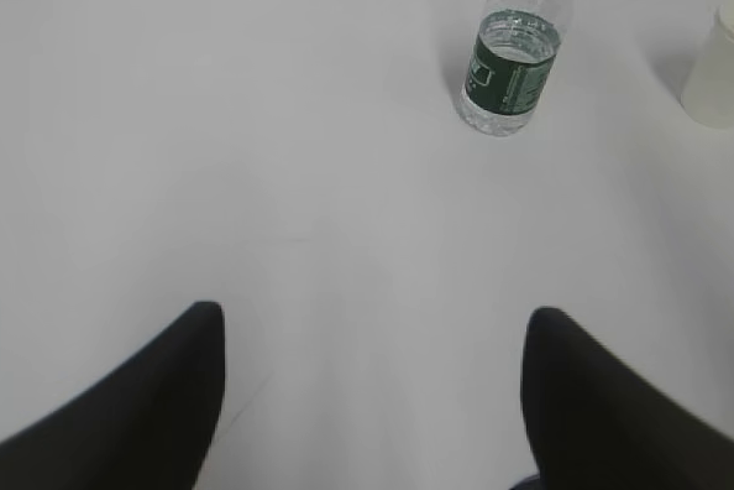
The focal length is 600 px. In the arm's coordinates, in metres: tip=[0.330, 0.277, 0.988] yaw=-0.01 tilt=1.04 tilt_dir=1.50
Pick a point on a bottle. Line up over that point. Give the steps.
Bottle: at (527, 14)
Going straight down, the gripper lands: below the image
Error right in the image ≈ 0.108 m
Error up in the image ≈ 0.283 m
Image right, in the arm's axes = (cos(yaw), sin(yaw)) = (cos(-0.01), sin(-0.01)) = (1.000, -0.010)
Image up, in the arm's axes = (-sin(yaw), cos(yaw)) = (0.010, 1.000)
Move = error right × image right + error up × image up = 0.108 × (1.000, -0.010) + 0.283 × (0.010, 1.000) = (0.111, 0.282) m
Goal = tip + move = (0.330, 0.277) + (0.111, 0.282) = (0.441, 0.559) m
Length of the move = √(0.111² + 0.282²) = 0.303 m
Lined up before moving (within 0.02 m)? 0.303 ≥ 0.02, so no
